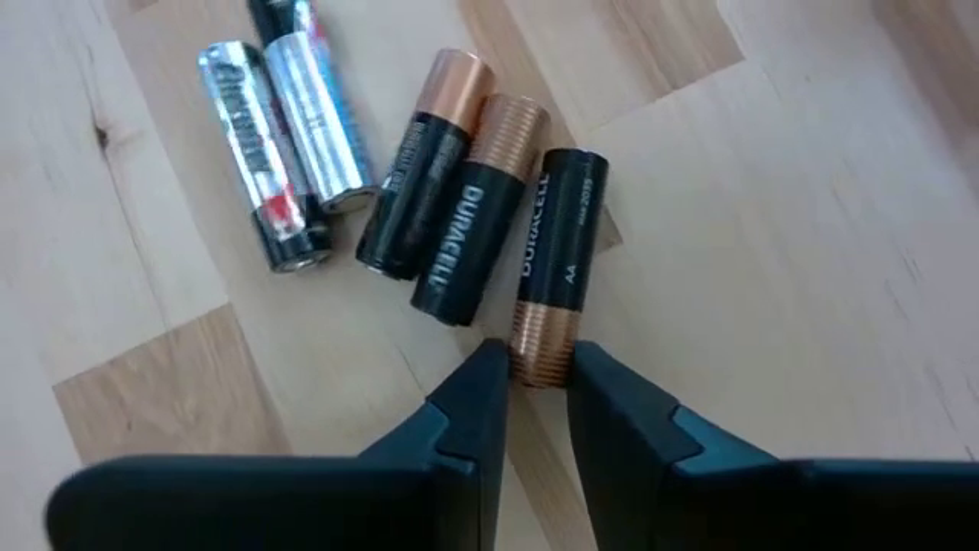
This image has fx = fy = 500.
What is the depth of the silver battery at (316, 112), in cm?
10.2
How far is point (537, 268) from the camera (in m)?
0.099
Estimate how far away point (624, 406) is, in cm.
7.3
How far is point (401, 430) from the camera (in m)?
0.067
